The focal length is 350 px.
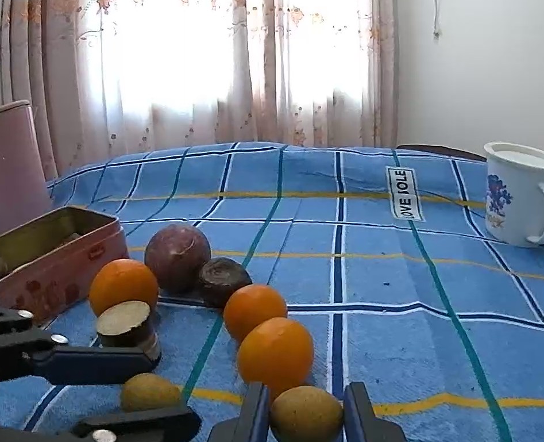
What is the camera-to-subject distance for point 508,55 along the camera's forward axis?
5.850ft

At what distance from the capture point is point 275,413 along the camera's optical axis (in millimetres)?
106

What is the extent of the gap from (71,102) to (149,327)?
1140mm

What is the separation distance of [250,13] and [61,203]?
1.221m

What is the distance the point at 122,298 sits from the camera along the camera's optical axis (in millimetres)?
194

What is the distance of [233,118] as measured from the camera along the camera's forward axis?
4.987 ft

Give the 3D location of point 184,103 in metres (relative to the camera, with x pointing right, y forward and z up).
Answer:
(-0.352, 1.348, 0.488)

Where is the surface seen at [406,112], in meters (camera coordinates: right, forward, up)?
(0.954, 2.387, 0.840)

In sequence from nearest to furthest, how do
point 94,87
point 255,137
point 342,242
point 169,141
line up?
point 342,242, point 94,87, point 169,141, point 255,137

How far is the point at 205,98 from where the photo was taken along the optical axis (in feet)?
4.650

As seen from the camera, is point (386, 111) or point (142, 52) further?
point (386, 111)

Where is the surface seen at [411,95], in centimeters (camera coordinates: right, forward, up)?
(97.0, 233.3, 96.6)

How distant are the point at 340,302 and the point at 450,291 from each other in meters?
0.083

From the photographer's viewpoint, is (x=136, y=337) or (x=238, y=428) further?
(x=136, y=337)

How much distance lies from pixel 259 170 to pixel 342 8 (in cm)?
190.1

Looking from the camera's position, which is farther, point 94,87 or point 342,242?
point 94,87

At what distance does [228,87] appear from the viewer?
1.476m

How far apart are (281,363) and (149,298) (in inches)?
4.06

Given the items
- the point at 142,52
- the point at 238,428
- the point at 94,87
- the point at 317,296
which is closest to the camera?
the point at 238,428

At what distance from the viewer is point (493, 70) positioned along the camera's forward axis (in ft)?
6.211

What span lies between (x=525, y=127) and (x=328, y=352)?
2435mm

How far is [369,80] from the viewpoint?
2119 mm

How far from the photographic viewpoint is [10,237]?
1.020 ft
